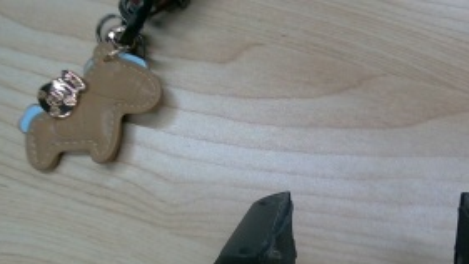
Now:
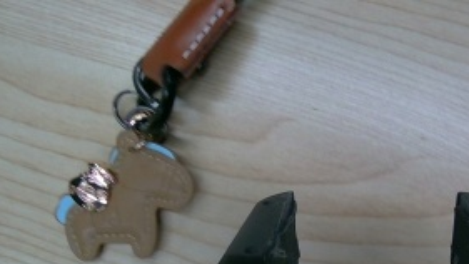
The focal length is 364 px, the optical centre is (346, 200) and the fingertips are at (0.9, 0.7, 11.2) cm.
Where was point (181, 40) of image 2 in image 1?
out of view
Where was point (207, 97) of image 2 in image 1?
[185, 27]
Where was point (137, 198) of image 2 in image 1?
[105, 104]
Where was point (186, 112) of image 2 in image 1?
[163, 39]
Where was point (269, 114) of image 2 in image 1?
[241, 40]
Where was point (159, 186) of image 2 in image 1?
[128, 92]
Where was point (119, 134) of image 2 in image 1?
[96, 47]
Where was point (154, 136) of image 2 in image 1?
[129, 46]
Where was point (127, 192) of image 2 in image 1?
[95, 99]
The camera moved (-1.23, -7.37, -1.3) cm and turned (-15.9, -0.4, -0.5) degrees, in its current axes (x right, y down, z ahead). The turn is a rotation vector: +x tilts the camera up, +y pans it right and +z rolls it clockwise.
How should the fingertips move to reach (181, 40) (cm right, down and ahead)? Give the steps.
In image 1: out of view, so can't triangulate
Depth ≈ 12.2 cm
Right of the camera = (x - centre x) · depth / focal length = (181 - 346) · 12.2 / 364 = -5.5 cm
Down from the camera = (y - centre y) · depth / focal length = (40 - 200) · 12.2 / 364 = -5.4 cm
Offset = (right, down, depth) - fingertips = (-5.5, -5.4, 12.2) - (0.9, 0.7, 11.2) = (-6.4, -6.1, 1.0) cm
Would the fingertips close on that exact spot? no
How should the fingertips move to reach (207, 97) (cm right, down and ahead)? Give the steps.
In image 1: (185, 27)
Lens distortion: small
Corrected for the turn = (185, 27) rotated by (15.9, 0.4, 0.5) degrees = (158, -121)
Shift in y = -121 - 97 = -218 px
Pixels from centre = -121 - 200 = -321 px
Depth = (focal length · move down - pixels from centre · move ahead) / shift = (364 · (-7.37) - (-321) · (-1.3)) / (-218) = (-2682.68 - 417.3) / (-218) = -3099.98 / (-218) = 14.2 cm
Right of the camera = (x - centre x) · depth / focal length = (207 - 346) · 14.2 / 364 = -5.4 cm
Down from the camera = (y - centre y) · depth / focal length = (97 - 200) · 14.2 / 364 = -4.0 cm
Offset = (right, down, depth) - fingertips = (-5.4, -4.0, 14.2) - (0.9, 0.7, 11.2) = (-6.3, -4.7, 3.0) cm
Would the fingertips close on that exact spot? no
